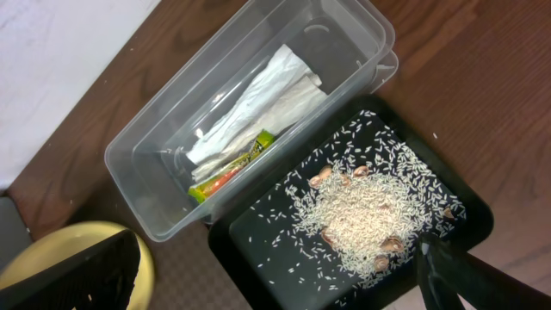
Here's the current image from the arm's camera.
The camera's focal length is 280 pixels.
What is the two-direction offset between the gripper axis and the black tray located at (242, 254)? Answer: left by 1.7in, down by 8.2in
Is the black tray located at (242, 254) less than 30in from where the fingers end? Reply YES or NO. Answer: YES
